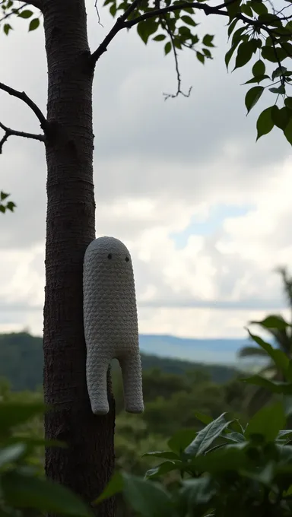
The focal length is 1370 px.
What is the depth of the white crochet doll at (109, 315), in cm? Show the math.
Edge pixels: (96, 238), (107, 413)
Physical size: about 38.5 cm
Size in the image = sqrt((107 - 96)^2 + (413 - 238)^2) = 175 px
Distance = focal length * physical size / size in the image = 1370 * 38.5 / 175 = 301.4 cm
